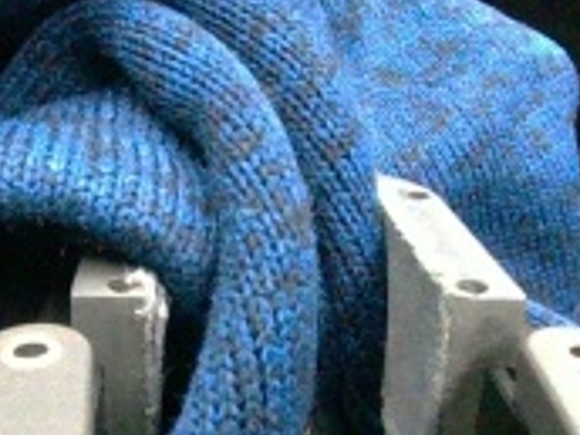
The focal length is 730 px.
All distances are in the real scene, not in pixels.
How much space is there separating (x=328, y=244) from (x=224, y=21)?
3.0 centimetres

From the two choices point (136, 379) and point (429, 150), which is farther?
point (429, 150)

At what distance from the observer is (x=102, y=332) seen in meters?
0.08

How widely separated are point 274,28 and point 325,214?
2.4cm

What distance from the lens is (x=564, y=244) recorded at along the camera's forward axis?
13.5cm

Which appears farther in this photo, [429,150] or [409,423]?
[429,150]

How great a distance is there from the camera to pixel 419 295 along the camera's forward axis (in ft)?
0.28

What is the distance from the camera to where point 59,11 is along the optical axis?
0.286 ft

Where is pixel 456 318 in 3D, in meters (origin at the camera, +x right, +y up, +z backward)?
(0.017, -0.010, -0.080)

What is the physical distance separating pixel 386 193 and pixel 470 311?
2.4cm

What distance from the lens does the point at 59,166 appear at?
0.08 metres

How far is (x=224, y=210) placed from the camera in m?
0.08

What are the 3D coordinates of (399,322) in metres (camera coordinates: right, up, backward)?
(0.013, -0.012, -0.091)

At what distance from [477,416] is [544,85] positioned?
0.09m

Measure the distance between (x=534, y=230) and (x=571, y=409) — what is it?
67mm

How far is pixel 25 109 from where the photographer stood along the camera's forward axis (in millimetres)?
87

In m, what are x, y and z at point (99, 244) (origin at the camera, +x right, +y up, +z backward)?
(-0.022, -0.003, -0.082)

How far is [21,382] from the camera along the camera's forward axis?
65 mm

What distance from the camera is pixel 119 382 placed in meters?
0.08

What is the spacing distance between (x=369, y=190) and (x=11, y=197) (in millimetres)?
44
